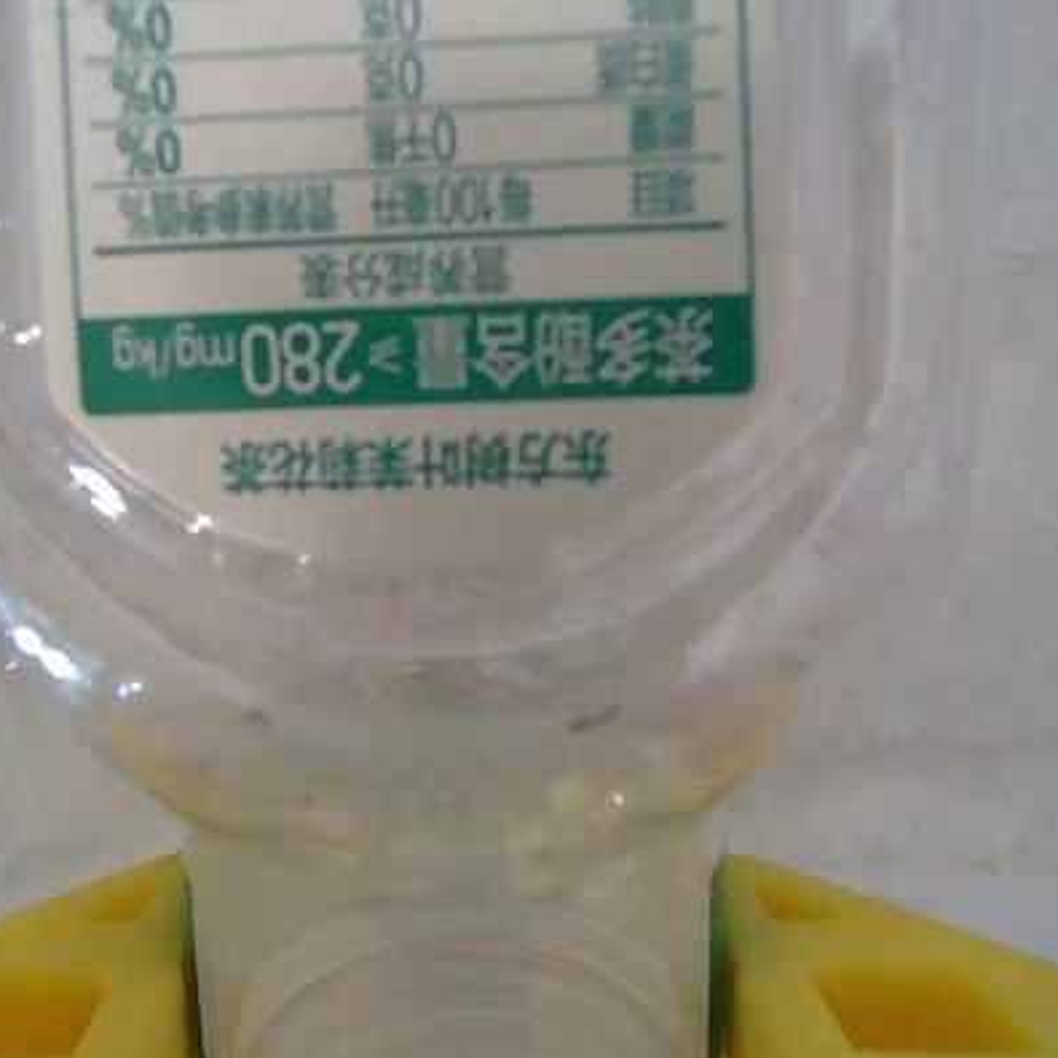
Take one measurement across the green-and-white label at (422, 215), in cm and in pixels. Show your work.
Physical span ≈ 4.1 cm
Opposite edges: (44, 215), (748, 215)
Span in pixels = 748 - 44 = 704 px
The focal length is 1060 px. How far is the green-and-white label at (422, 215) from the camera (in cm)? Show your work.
Depth = focal length · physical span / span in pixels = 1060 · 4.1 / 704 = 6.2 cm
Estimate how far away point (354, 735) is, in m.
0.07
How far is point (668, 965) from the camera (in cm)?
7.0
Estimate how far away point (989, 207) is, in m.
0.13
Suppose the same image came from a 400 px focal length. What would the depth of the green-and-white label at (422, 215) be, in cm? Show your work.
Depth = focal length · physical span / span in pixels = 400 · 4.1 / 704 = 2.3 cm
